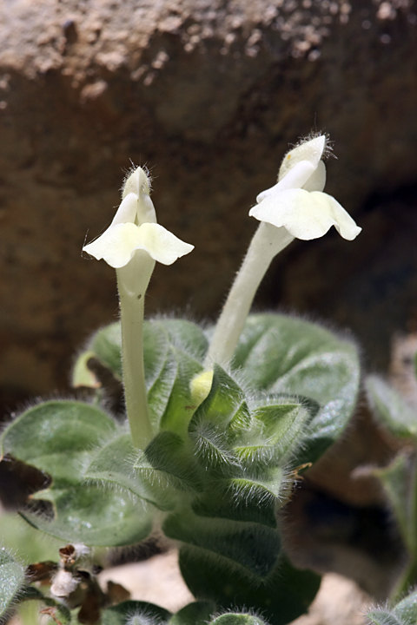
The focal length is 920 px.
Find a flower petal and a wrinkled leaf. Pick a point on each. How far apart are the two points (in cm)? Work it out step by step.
Flower petal: pixel (306, 214), depth ≈ 12.4 cm
Wrinkled leaf: pixel (228, 541), depth ≈ 13.7 cm
Difference across the image ≈ 4.8 cm
Depth difference = 13.7 − 12.4 = 1.3 cm
Distance = √(difference across the image² + depth difference²) = √(4.8² + 1.3²) = 5.0 cm
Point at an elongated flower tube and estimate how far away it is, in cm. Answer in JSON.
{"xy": [132, 285], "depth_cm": 12.4}
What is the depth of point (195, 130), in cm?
19.5
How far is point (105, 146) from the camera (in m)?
0.193
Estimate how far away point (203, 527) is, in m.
0.138
